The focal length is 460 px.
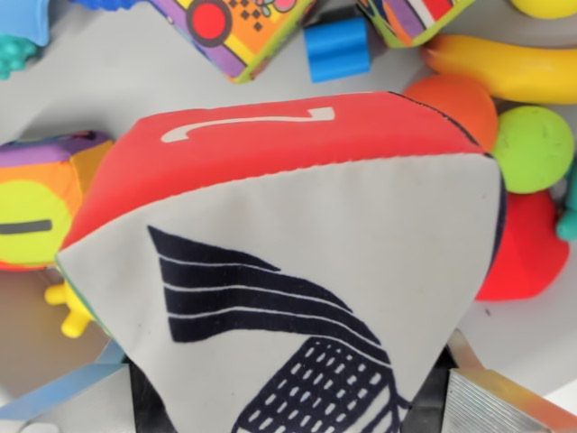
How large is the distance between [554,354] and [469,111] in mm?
211

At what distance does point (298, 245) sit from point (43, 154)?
260 mm

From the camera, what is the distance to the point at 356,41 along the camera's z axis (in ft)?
0.992

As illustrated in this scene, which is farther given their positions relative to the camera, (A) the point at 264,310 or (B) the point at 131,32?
(B) the point at 131,32

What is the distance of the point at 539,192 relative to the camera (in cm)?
33.8

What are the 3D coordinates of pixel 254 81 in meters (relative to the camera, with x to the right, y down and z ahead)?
(-0.030, -0.102, 0.342)

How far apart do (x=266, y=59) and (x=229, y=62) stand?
3.1 cm

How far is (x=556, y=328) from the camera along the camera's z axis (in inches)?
14.32

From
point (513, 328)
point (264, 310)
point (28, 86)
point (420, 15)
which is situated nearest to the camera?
point (264, 310)

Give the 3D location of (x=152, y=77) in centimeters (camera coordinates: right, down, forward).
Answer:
(-10.6, -10.5, 34.4)

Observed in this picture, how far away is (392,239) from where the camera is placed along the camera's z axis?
9.0cm

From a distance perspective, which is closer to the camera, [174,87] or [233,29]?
[233,29]

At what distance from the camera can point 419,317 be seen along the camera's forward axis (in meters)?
0.099

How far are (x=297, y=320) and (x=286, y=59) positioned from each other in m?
0.278

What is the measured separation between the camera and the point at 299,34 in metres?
0.332

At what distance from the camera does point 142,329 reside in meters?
0.092

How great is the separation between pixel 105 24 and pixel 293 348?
0.320 metres

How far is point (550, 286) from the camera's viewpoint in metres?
0.371

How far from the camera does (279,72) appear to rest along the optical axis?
0.340 meters

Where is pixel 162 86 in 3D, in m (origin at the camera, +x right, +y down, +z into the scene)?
(-0.099, -0.099, 0.345)

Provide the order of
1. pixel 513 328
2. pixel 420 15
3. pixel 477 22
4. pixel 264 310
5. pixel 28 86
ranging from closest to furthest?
pixel 264 310, pixel 420 15, pixel 477 22, pixel 28 86, pixel 513 328

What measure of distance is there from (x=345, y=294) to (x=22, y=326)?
328 mm

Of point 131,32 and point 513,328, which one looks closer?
point 131,32
